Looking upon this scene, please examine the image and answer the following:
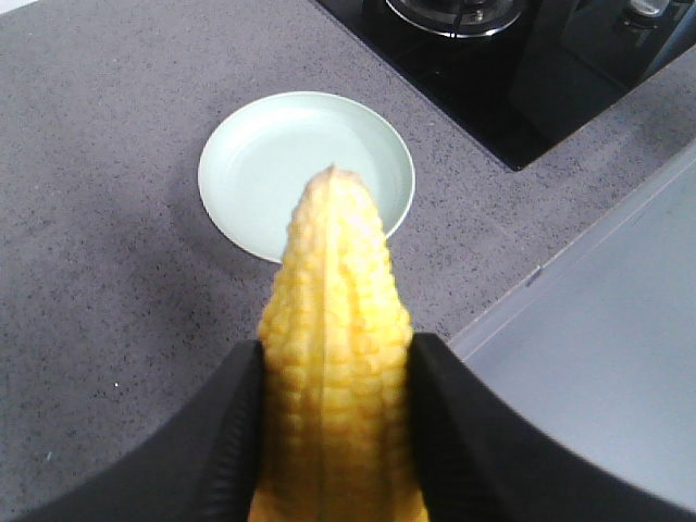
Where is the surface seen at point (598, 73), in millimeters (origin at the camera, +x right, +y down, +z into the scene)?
(297, -183, 616)

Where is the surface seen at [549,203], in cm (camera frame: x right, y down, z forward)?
(20.5, -3.0, 52.0)

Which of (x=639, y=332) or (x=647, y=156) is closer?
(x=647, y=156)

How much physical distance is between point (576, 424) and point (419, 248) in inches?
40.52

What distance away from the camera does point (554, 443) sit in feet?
0.24

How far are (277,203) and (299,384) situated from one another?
395 mm

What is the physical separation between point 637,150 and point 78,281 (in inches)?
21.74

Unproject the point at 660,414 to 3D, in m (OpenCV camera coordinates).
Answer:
(0.775, 0.431, 1.296)

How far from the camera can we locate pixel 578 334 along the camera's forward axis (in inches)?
54.71

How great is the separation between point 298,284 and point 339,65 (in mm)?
532

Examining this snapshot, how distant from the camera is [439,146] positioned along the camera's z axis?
55.1 centimetres

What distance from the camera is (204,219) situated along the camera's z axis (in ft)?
1.60

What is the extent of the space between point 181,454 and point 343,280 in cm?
4.7

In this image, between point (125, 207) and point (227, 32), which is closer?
point (125, 207)

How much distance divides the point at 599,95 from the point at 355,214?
57.9 cm

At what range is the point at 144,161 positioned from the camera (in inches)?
20.41

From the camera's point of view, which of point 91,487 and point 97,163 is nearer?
point 91,487

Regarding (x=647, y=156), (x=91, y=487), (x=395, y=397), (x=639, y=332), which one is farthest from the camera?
(x=639, y=332)

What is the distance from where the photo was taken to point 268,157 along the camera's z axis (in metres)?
0.52

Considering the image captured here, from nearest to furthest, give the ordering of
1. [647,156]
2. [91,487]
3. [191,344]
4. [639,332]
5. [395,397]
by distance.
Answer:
1. [91,487]
2. [395,397]
3. [191,344]
4. [647,156]
5. [639,332]

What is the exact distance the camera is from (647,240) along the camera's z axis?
153.9cm

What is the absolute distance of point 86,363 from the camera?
41.7cm

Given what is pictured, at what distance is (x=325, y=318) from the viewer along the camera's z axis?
107 millimetres
